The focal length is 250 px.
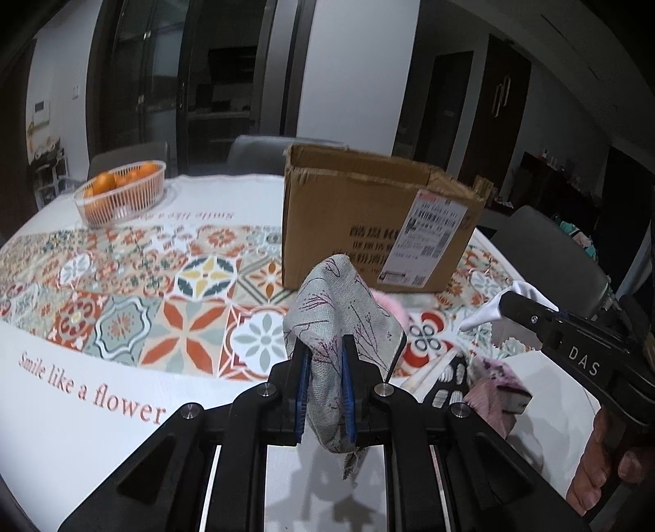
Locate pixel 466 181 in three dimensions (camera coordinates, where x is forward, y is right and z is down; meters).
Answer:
(2.211, 1.497, -1.027)

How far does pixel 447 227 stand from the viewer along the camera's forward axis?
0.263m

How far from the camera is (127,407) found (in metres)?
0.154

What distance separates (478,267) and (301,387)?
46.4 centimetres

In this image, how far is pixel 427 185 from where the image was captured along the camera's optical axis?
370 millimetres

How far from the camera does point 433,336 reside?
0.277m

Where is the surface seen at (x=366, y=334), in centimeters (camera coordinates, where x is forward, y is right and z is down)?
(13.9, 2.4, 3.2)

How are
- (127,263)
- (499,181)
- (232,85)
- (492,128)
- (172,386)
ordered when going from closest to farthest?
(172,386)
(127,263)
(492,128)
(499,181)
(232,85)

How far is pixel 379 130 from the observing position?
1267 mm

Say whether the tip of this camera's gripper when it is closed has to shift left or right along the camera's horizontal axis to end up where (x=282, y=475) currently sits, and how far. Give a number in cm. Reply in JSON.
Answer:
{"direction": "left", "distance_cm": 3.2}

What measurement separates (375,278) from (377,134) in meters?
1.316

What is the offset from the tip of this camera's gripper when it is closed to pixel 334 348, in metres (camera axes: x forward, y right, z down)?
(-0.023, 0.004, -0.004)

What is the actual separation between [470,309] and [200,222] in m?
0.473

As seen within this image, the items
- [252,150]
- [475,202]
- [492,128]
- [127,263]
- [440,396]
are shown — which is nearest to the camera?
[440,396]

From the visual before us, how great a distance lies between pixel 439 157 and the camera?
2.573m

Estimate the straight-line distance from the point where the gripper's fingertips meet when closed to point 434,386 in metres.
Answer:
0.105

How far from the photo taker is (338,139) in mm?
1295

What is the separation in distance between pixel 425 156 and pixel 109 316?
3.576 metres

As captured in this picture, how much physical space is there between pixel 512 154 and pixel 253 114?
8.735ft

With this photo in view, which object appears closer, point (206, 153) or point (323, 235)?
point (323, 235)

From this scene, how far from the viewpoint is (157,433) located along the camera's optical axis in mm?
49

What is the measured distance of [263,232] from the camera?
408 millimetres

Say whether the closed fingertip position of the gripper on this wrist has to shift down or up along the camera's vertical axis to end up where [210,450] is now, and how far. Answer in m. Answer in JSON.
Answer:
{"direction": "down", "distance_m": 0.019}

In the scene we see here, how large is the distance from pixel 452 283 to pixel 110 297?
506mm

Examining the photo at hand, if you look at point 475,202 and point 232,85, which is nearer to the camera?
point 475,202

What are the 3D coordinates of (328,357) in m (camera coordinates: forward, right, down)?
(0.104, 0.002, 0.034)

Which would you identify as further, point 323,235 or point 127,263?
point 127,263
